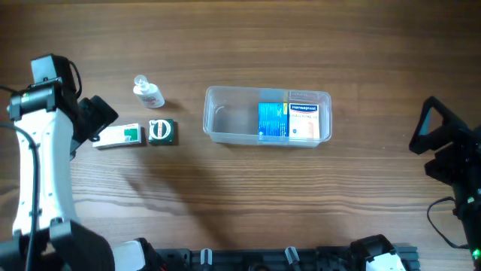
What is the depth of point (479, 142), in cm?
37.8
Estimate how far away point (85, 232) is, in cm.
42.2
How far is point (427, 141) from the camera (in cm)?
40.3
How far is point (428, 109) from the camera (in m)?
0.45
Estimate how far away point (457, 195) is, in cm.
39.4
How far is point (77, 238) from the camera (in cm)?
39.6
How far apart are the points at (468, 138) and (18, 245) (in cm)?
52.0
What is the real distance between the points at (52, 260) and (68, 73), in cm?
32.1
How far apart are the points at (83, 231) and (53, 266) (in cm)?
6.7
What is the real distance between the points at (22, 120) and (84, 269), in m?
0.22
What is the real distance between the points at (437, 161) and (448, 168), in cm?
1.6
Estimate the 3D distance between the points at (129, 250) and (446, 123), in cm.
55.2
